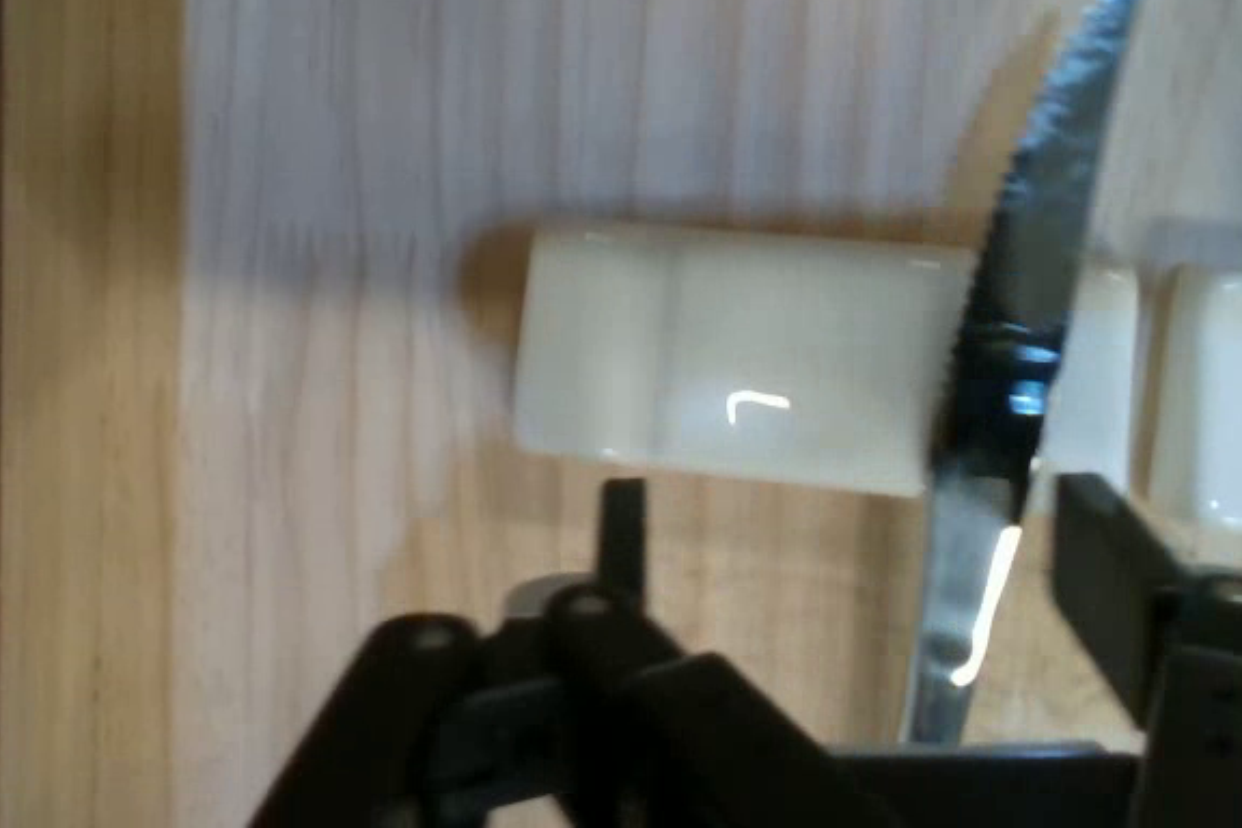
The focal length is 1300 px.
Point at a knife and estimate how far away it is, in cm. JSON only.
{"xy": [1016, 320], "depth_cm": 21.8}
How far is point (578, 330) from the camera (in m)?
0.232
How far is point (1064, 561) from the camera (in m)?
0.172
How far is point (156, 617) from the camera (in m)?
0.270
